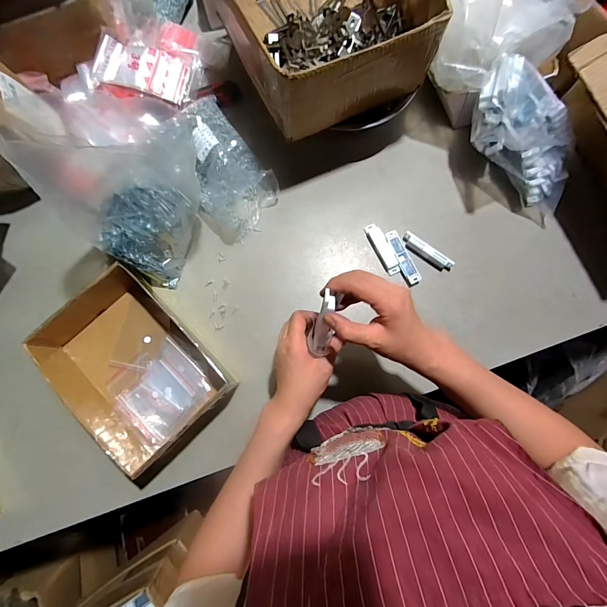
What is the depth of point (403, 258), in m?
0.55
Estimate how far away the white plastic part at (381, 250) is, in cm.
55.8
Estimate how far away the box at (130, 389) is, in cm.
49.4
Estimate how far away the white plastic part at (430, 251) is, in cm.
55.6
